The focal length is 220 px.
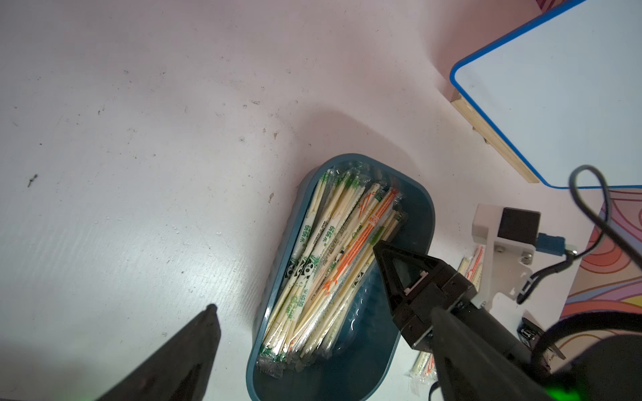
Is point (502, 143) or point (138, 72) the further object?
point (502, 143)

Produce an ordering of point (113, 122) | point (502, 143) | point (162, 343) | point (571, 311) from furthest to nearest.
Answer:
point (571, 311), point (502, 143), point (162, 343), point (113, 122)

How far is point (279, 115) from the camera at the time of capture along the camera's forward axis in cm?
23.7

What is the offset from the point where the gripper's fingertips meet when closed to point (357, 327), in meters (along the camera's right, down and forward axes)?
(0.049, 0.116, 0.210)

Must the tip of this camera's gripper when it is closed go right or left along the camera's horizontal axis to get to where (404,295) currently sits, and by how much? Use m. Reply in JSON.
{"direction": "right", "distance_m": 0.080}

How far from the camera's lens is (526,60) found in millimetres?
220

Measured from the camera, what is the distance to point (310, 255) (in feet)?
0.823

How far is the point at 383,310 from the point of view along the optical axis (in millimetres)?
287

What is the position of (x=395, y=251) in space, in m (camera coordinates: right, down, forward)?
(0.083, 0.057, 0.250)

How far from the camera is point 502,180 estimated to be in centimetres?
39.7

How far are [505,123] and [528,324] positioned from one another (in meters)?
0.445

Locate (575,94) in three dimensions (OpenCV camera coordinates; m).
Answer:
(0.259, -0.099, 0.228)

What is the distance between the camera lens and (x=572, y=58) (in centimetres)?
20.2

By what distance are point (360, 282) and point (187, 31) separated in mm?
310

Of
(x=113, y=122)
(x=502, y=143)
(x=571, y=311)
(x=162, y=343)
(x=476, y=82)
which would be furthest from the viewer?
(x=571, y=311)

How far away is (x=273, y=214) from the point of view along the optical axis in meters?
0.250

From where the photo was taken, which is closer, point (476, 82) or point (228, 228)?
point (228, 228)

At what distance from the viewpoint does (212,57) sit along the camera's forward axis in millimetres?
208

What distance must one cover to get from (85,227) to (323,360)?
0.282 meters

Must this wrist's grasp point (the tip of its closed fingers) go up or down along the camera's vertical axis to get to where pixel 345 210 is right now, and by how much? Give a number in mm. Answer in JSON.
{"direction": "up", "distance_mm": 36}

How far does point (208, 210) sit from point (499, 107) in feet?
1.174

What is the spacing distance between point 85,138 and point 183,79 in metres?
0.089

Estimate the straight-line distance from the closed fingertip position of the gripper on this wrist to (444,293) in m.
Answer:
0.139

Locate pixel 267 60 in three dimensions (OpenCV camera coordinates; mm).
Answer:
(-55, -129, 226)

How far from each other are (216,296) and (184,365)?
0.575 ft

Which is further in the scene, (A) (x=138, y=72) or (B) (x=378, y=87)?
(B) (x=378, y=87)

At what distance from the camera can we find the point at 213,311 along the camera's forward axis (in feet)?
0.309
